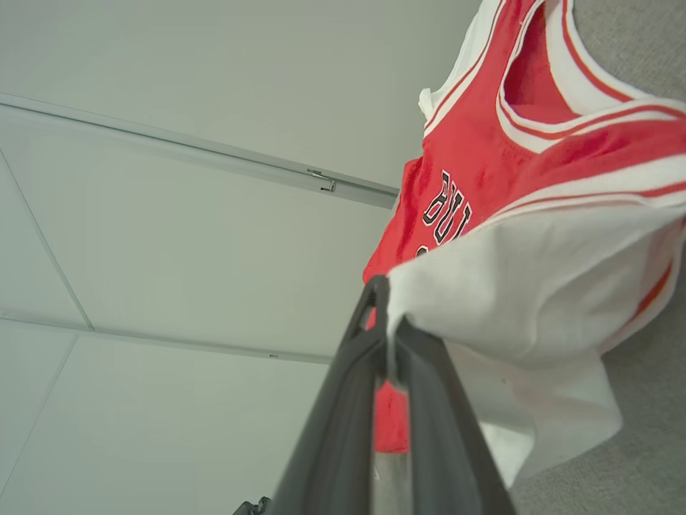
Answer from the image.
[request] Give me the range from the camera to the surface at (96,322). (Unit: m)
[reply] 1.177 meters
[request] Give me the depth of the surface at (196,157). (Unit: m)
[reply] 0.769 meters
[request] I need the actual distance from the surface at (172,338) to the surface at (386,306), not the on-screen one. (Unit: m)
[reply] 1.324 meters
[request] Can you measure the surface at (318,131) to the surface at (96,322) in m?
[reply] 0.969 meters
